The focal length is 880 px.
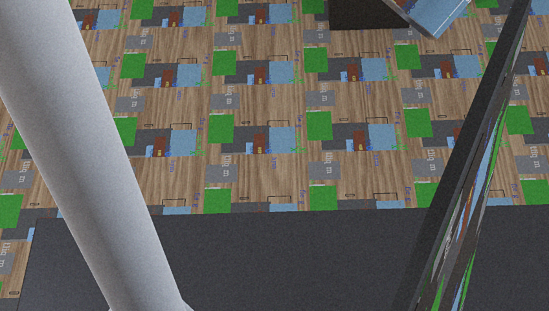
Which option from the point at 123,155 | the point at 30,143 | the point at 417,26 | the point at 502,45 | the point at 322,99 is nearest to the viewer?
the point at 502,45

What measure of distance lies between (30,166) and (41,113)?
1704mm

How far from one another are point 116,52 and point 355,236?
1.588 meters

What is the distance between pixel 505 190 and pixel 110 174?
160.3cm

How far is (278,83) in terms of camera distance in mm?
2246

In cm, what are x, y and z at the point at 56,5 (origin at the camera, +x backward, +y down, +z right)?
(-41.4, -7.1, -10.3)

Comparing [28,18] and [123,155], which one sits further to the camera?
[123,155]

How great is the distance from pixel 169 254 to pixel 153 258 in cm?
30.3

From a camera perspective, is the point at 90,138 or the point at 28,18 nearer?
the point at 28,18

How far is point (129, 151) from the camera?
210.7cm

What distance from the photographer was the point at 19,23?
401 mm

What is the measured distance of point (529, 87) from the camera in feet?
7.216

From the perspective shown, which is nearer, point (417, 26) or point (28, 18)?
point (28, 18)

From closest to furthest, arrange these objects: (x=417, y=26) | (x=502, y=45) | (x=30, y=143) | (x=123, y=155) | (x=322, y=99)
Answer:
(x=502, y=45)
(x=30, y=143)
(x=123, y=155)
(x=417, y=26)
(x=322, y=99)

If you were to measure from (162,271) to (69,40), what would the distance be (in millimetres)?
222

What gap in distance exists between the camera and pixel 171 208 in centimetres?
198.4

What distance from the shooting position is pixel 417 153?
2065 mm

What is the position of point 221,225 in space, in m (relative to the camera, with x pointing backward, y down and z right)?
(-0.907, 0.072, -0.055)

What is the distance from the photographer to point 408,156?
2.061 metres

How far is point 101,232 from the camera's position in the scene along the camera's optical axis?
533 mm

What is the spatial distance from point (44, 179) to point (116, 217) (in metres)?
0.051

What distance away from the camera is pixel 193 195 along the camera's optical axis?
6.583 feet

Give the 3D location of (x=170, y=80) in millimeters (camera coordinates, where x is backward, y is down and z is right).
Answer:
(-2268, -193, -269)
